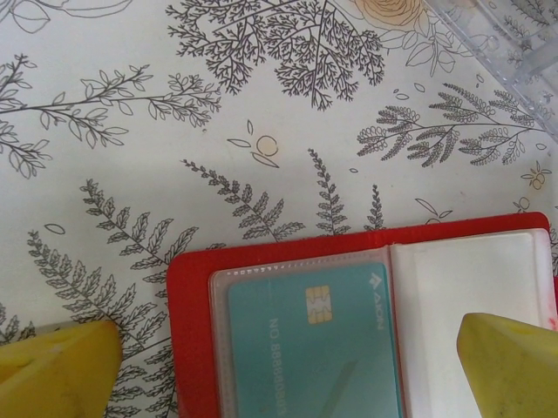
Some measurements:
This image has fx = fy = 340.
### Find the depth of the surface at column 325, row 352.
4.1 in

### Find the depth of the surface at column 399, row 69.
5.4 in

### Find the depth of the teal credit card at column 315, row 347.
4.0 in

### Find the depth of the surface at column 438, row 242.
4.9 in

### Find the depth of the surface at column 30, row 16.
3.9 in

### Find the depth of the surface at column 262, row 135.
4.6 in

